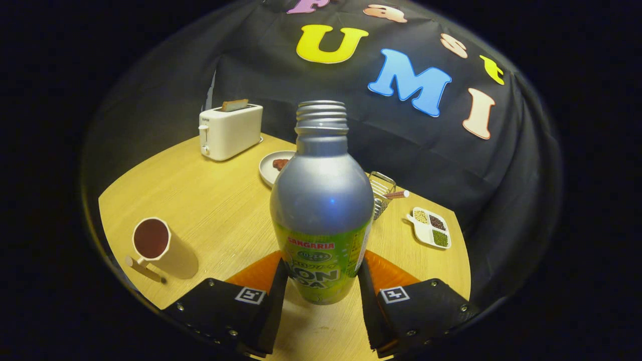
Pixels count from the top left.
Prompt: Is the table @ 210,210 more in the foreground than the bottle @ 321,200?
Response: no

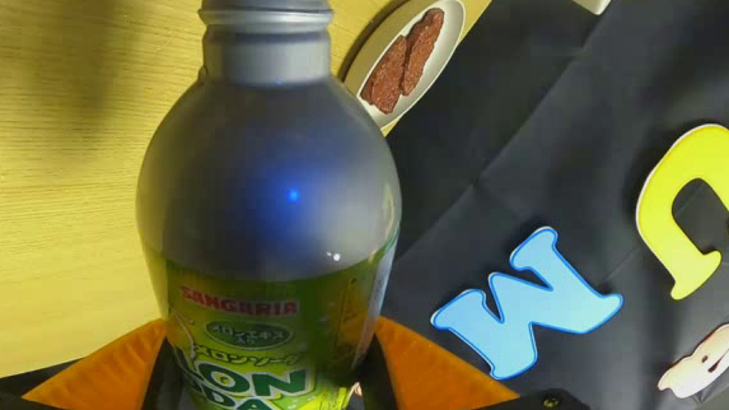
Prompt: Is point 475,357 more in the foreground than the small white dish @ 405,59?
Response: no

